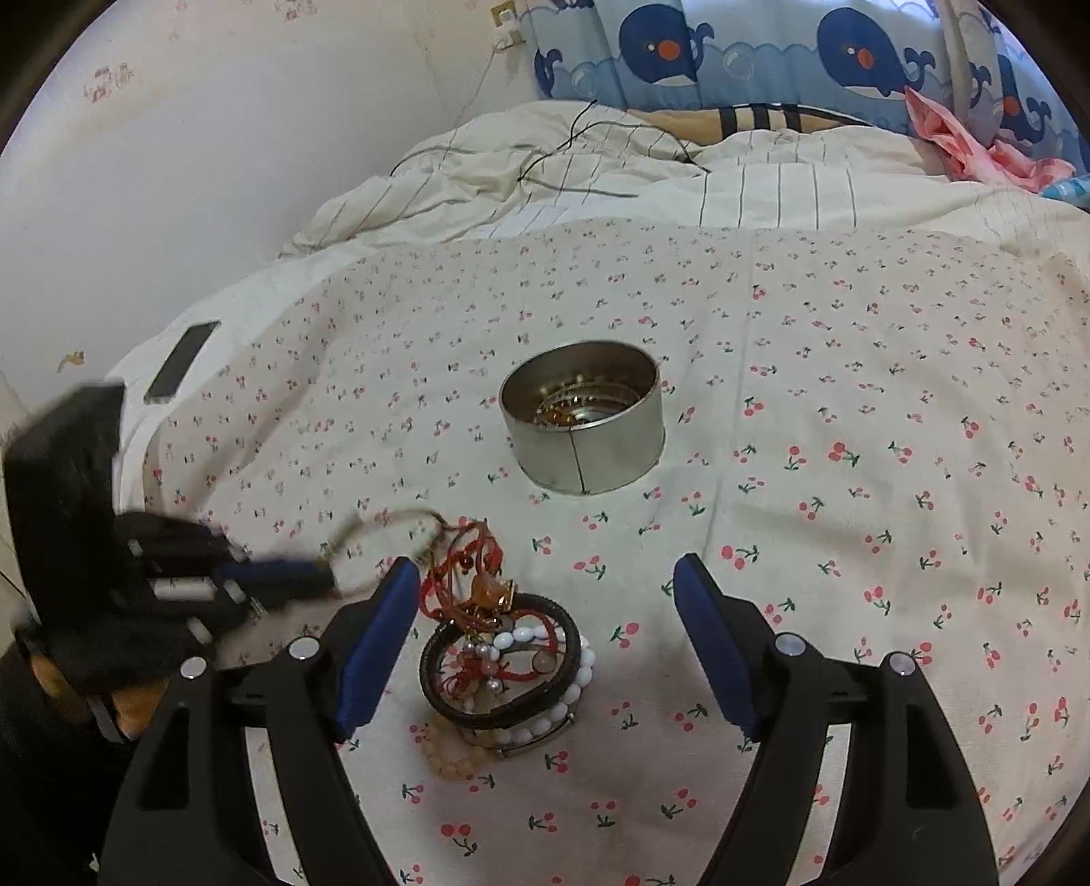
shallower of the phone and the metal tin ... metal tin
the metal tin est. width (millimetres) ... 87
